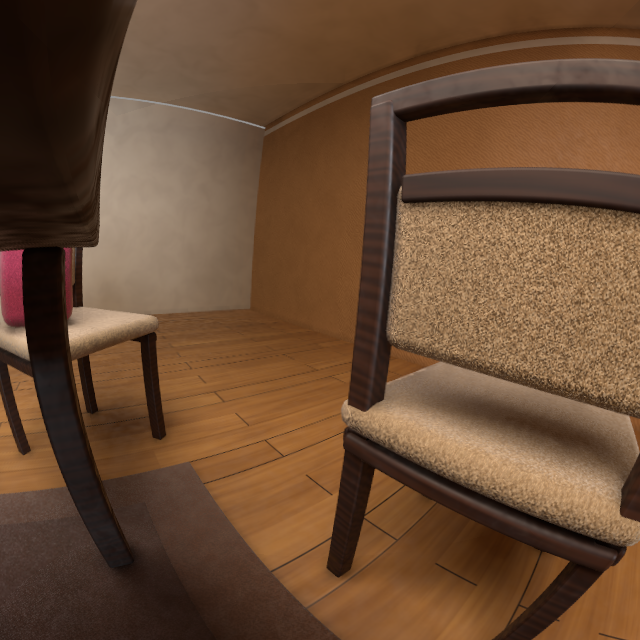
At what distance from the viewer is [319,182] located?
9.583ft

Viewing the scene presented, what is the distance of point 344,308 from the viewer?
2.792 m

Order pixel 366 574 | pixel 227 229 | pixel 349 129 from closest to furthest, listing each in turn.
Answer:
pixel 366 574 → pixel 349 129 → pixel 227 229

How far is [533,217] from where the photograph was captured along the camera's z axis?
0.245 metres

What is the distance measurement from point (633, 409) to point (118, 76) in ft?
13.116

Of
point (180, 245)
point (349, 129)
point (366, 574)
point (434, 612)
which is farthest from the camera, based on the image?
point (180, 245)

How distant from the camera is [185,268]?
3.517 metres

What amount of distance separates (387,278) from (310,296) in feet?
9.058

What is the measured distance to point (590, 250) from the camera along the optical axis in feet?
0.666

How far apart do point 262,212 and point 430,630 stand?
13.537ft

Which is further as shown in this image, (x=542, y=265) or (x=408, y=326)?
(x=408, y=326)

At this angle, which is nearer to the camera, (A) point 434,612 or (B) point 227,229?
(A) point 434,612

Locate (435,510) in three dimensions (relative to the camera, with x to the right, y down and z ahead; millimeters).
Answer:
(357, 588, 756)

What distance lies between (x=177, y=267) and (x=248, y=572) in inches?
140.75

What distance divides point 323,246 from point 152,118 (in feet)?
8.984

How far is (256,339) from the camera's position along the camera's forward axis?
2630 mm

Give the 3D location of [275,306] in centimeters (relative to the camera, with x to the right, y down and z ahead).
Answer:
(-54.5, -16.5, 366.2)

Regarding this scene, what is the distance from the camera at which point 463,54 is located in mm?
1545

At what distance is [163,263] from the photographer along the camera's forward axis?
3311 millimetres

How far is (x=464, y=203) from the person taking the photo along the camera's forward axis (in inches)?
11.94

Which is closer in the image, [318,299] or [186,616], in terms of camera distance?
[186,616]

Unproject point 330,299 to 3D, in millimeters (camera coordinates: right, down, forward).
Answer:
(102, -199, 2925)

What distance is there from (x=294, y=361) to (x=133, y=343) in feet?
4.428
